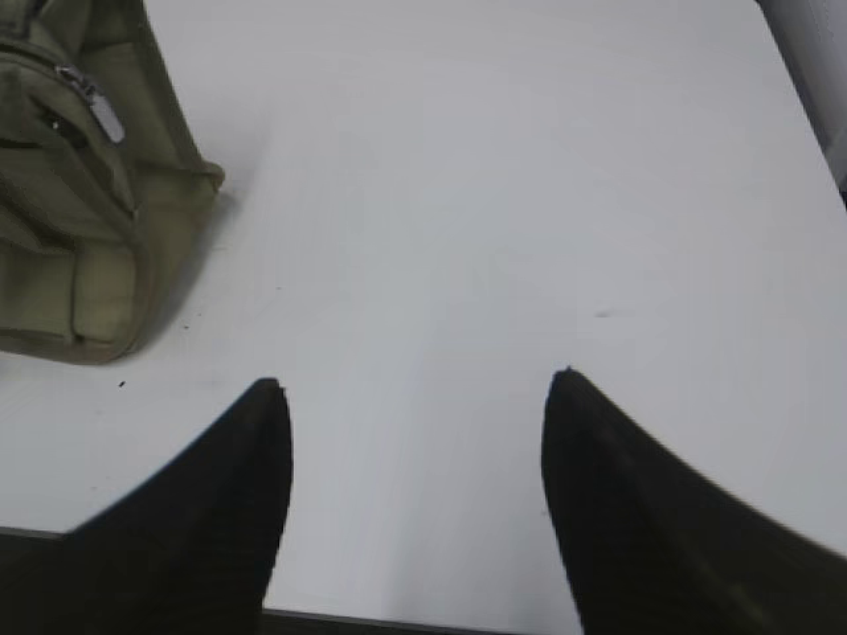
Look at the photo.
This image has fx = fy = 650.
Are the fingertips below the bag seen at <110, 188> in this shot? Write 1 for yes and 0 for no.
1
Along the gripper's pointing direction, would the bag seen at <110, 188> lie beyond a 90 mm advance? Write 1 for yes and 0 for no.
1
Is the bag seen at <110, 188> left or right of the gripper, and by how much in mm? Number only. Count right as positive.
-140
